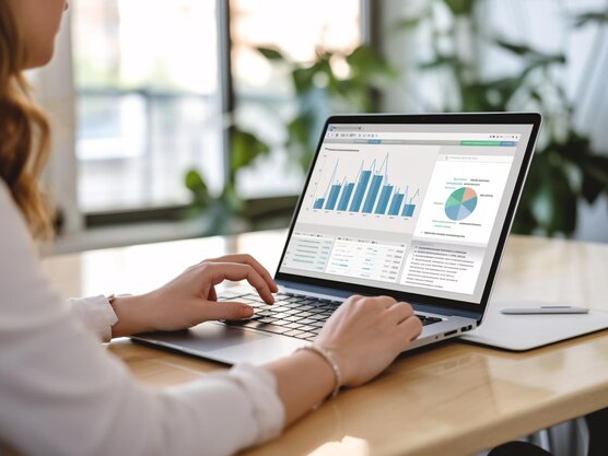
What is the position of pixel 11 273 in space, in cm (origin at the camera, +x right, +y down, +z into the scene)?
(-20, 3, 60)

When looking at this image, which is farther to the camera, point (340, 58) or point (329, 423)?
point (340, 58)

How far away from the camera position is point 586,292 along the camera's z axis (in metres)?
1.33

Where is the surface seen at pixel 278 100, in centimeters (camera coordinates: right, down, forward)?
(-11, -57, 384)

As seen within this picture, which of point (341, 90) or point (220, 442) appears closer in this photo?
point (220, 442)

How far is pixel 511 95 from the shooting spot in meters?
3.19

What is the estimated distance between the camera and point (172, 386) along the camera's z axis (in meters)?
0.85

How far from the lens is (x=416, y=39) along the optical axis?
4194mm

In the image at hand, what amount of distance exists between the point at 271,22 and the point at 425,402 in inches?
124

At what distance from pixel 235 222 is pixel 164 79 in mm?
639

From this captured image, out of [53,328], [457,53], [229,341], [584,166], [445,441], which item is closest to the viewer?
[53,328]

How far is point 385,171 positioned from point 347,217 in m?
0.08

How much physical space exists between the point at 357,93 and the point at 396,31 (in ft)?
1.34

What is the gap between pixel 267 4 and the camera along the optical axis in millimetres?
3743

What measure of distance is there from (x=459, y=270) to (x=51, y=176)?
2.21 metres

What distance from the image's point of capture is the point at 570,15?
329cm

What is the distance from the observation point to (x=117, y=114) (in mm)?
3240

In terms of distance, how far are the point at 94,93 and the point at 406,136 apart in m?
2.20

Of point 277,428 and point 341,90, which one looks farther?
point 341,90

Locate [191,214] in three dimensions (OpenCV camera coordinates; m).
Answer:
(-0.42, -0.05, 3.25)

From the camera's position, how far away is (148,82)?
3318 mm

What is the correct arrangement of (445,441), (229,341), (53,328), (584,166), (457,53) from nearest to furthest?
(53,328)
(445,441)
(229,341)
(584,166)
(457,53)

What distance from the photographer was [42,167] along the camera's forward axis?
0.80m
